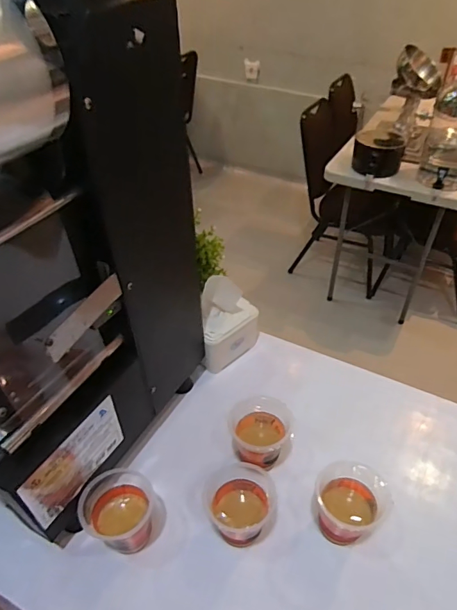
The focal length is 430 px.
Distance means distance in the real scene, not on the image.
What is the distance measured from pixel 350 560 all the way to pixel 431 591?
108 millimetres

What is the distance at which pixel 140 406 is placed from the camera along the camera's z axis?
621 mm

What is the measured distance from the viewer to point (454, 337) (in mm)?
2128

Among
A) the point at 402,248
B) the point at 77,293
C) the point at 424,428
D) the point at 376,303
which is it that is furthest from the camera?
the point at 402,248

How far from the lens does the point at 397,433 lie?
0.679 metres

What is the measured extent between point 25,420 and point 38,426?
0.050ft

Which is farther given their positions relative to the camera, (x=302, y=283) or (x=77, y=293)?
(x=302, y=283)

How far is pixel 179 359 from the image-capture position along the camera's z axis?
0.686 meters

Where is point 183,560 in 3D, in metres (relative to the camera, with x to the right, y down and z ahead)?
(-0.062, 0.348, 0.549)

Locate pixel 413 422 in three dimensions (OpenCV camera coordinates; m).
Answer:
(0.314, 0.199, 0.697)

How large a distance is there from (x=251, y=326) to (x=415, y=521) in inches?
16.45

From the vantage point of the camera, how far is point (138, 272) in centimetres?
52.8

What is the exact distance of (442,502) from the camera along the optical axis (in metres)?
0.592

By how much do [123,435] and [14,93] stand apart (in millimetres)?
431

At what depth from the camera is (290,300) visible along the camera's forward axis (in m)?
2.259

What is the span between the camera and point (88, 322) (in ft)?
1.504

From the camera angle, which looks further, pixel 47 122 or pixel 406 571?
pixel 406 571

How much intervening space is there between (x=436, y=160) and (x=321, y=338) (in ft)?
2.841

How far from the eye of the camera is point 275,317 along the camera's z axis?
212.5 centimetres

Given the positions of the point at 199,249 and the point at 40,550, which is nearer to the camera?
the point at 40,550

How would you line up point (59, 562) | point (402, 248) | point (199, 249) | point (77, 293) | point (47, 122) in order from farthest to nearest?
point (402, 248) → point (199, 249) → point (59, 562) → point (77, 293) → point (47, 122)

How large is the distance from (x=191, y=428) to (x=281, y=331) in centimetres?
137.2

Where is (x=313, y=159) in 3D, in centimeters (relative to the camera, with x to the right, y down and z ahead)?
(40.9, -68.0, 214.7)
